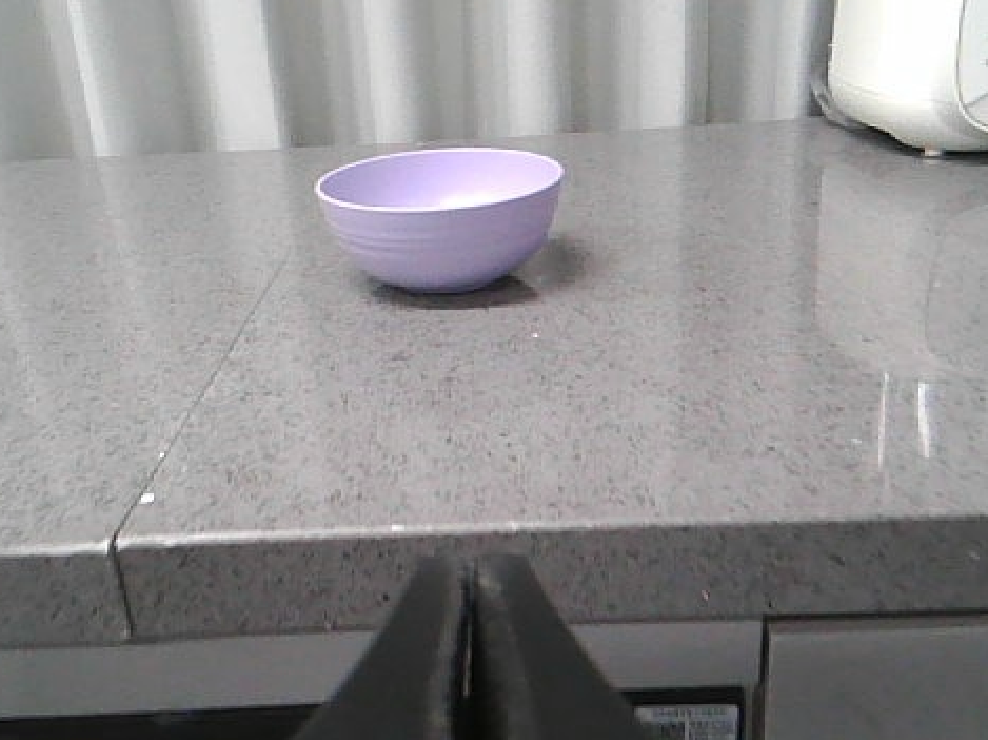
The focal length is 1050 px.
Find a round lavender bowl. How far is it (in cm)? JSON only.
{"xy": [435, 220], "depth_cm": 50.3}
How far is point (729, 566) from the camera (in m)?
0.35
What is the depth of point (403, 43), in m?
0.91
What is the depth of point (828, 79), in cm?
85.9
